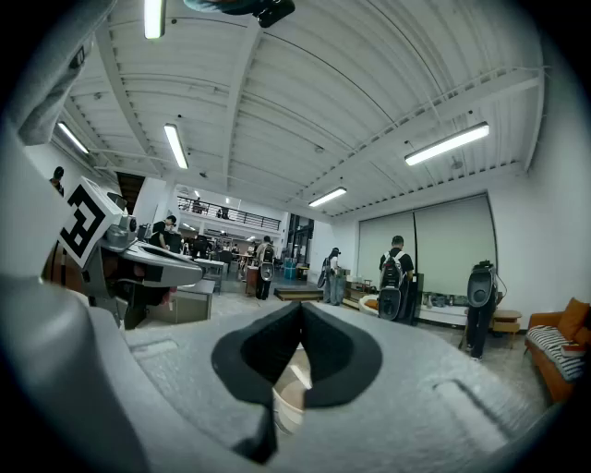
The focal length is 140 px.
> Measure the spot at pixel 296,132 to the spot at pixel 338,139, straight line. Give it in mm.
Straight line: 658 mm.
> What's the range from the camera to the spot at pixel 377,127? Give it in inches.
It's roughly 60.9 in from the lens.
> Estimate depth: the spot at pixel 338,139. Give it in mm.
1907 mm.
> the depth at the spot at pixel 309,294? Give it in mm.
Roughly 4207 mm from the viewpoint.
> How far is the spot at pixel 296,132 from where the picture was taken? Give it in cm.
I'd say 188.4 cm.
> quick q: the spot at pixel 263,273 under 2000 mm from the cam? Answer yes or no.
no
